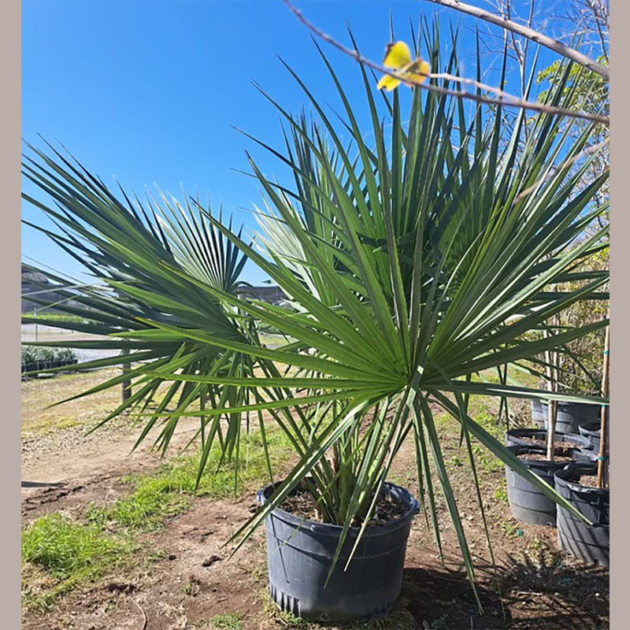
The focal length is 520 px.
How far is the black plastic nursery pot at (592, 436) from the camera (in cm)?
335.9
